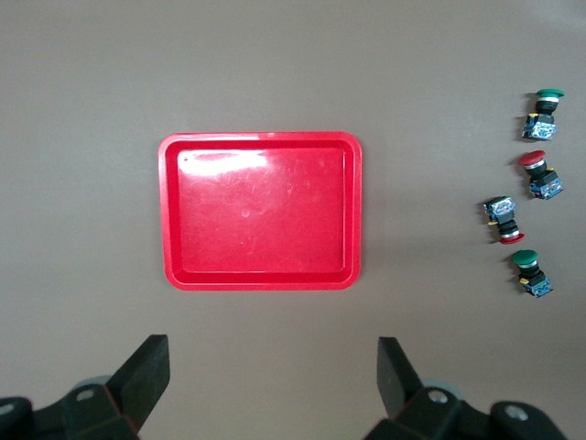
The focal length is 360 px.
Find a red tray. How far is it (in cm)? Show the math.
Pixel: (261, 208)
Edge pixels: (161, 211), (360, 211)
Size in pixels = 360 - 161 = 199 px
Actual size: about 33.3 cm
Depth = focal length * actual size / size in pixels = 360 * 33.3 / 199 = 60.2 cm
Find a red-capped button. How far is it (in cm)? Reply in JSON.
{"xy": [536, 156], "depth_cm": 58.1}
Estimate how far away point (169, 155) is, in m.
0.59
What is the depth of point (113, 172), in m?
0.61
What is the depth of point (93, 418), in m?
0.09
